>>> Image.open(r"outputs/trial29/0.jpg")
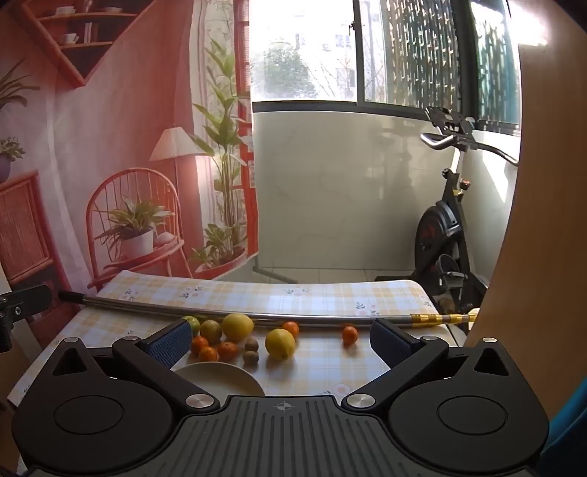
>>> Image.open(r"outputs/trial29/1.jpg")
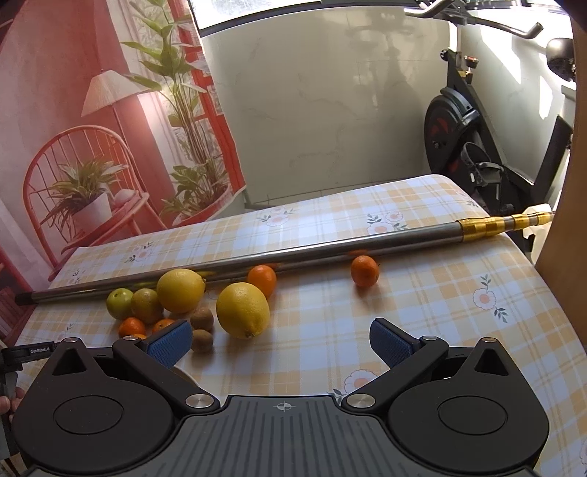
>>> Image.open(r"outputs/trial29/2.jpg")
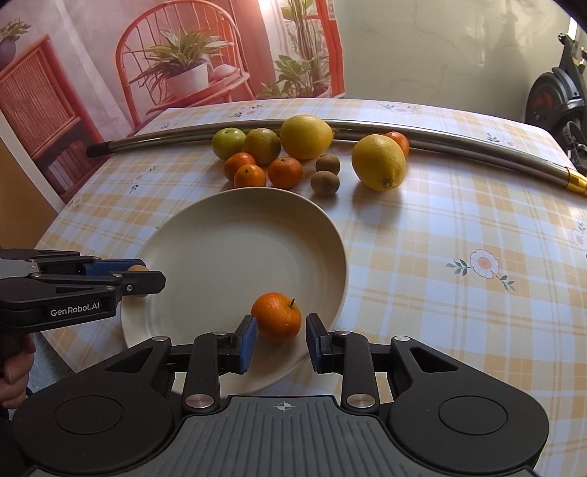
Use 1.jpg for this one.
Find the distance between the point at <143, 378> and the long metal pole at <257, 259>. 0.9 ft.
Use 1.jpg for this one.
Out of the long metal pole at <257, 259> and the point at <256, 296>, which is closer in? The point at <256, 296>.
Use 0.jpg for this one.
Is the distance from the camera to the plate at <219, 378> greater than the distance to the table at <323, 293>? No.
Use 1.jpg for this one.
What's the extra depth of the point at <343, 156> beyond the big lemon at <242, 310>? 3.6 ft.
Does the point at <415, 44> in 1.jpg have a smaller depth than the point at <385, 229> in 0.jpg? Yes.
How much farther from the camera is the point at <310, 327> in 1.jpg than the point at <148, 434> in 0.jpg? 0.8 ft.
